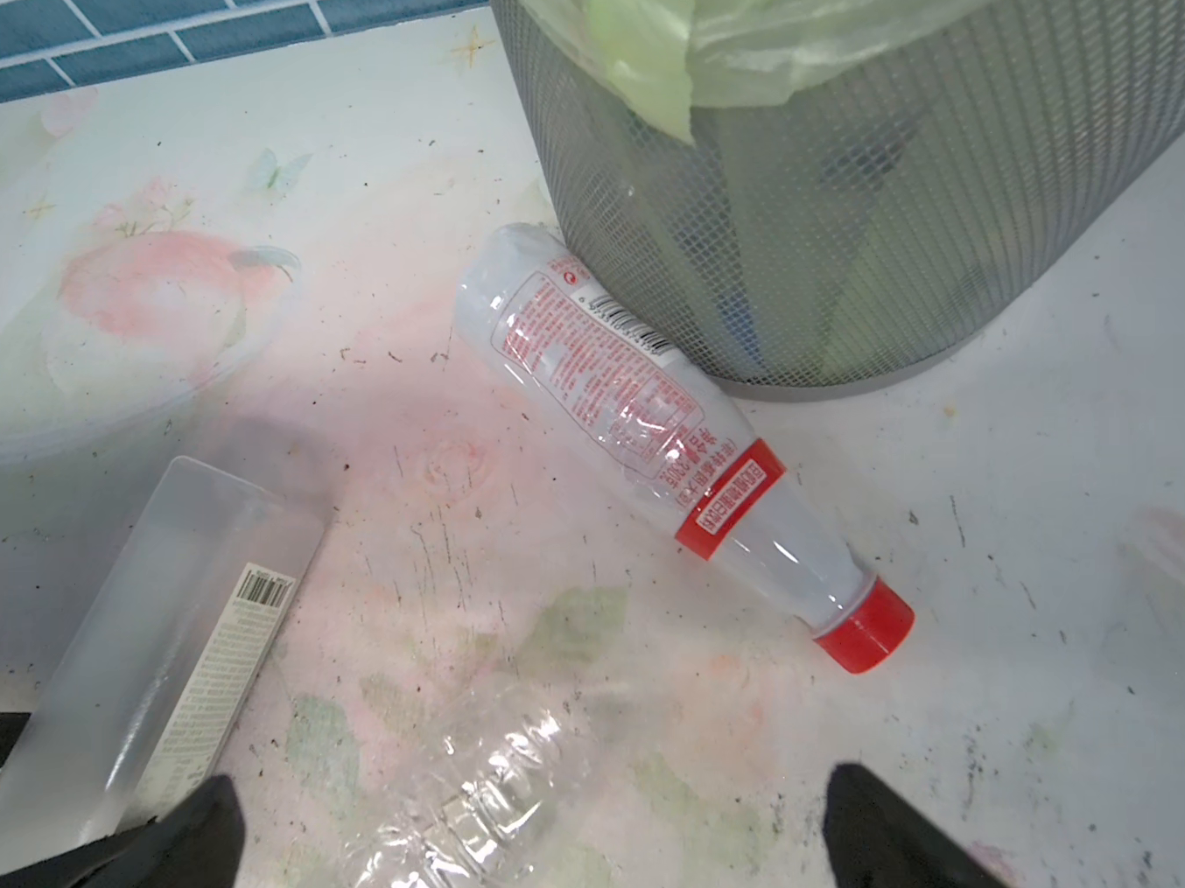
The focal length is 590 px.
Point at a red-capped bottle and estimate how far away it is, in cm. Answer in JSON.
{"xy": [655, 422], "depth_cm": 21.1}
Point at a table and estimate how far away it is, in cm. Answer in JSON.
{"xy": [1082, 550], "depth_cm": 21.5}
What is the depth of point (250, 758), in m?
0.256
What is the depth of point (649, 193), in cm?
17.4
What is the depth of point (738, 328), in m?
0.218
